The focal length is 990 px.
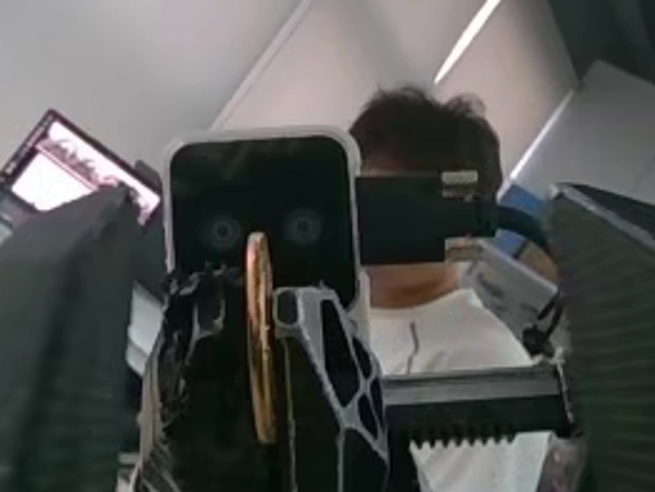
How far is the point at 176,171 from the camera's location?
21.5 cm

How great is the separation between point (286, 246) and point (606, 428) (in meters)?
0.125

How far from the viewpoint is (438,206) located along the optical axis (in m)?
0.221

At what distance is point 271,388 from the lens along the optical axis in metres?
0.124

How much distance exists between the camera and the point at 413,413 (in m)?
0.204

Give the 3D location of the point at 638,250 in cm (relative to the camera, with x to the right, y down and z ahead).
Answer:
(2.6, 0.0, 8.6)

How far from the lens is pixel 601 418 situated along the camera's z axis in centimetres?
9.4

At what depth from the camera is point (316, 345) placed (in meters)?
0.130

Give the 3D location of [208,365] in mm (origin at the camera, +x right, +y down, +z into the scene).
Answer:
(-15, 15, 125)

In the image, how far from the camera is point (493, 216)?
0.723ft

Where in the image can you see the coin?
(258, 338)

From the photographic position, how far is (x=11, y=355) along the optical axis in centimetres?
7.0
